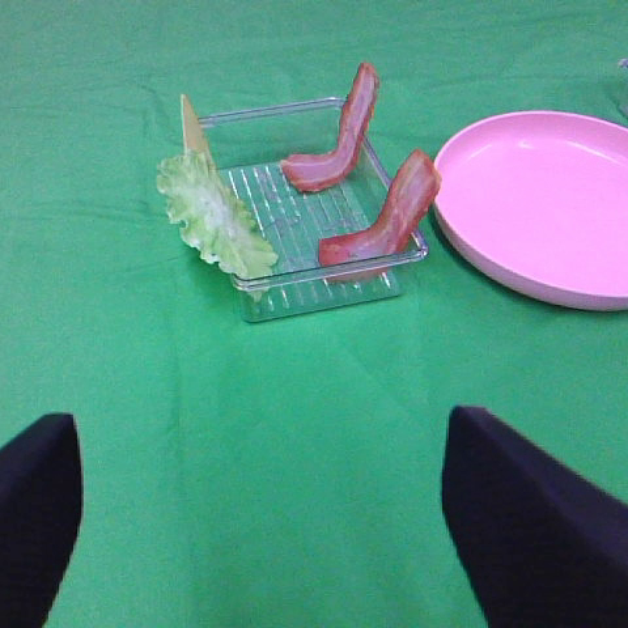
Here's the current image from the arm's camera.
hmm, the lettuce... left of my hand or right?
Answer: Easy: left.
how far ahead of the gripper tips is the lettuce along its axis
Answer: 31.6 cm ahead.
